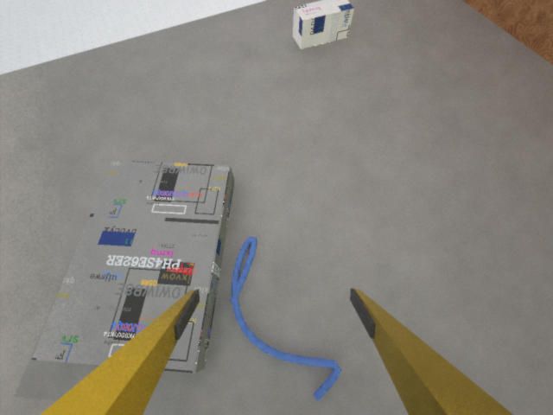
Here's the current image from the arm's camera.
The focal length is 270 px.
[request] So which is further, pixel column 324, row 153 or the box located at column 321, row 22?
[1] pixel column 324, row 153 [2] the box located at column 321, row 22
[reply] [2] the box located at column 321, row 22
[request] Does the camera see pixel column 106, row 87 at a greater distance than the book located at column 143, row 263?
[1] Yes [2] No
[reply] [1] Yes
[request] What is the distance between the camera and pixel column 410, row 151?
[1] 205 cm [2] 34 cm [3] 113 cm [4] 62 cm
[reply] [2] 34 cm
[request] Which has the larger depth value, pixel column 328, row 316 or pixel column 291, row 92?
[1] pixel column 328, row 316 [2] pixel column 291, row 92
[reply] [2] pixel column 291, row 92
